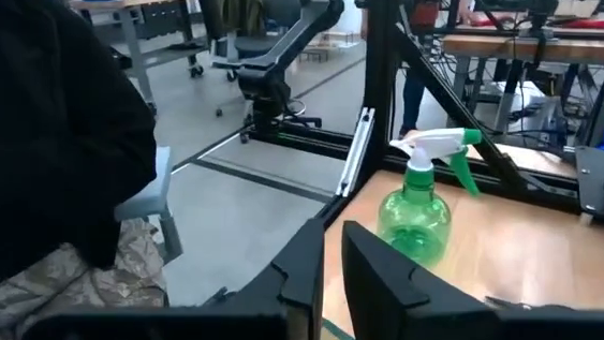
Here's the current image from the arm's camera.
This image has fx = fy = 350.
how far is the spot at (222, 284) from the spot at (189, 79) in real life
Give it in inches. Format: JSON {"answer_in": 140}
For my depth test, please say which of the spot at (222, 284) and the spot at (545, 290) is the farther object. Format: JSON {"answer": "spot at (222, 284)"}
Pick the farther one: the spot at (330, 153) or the spot at (575, 44). Format: JSON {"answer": "spot at (575, 44)"}
What distance separates the spot at (545, 290) from the spot at (85, 139), in inches? Format: JSON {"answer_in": 25}
Can you tell how far the spot at (533, 156) is from the camera, in inches? Format: JSON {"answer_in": 24}
At what distance from the camera does the spot at (85, 139) appear, in inches? Format: JSON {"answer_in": 21}
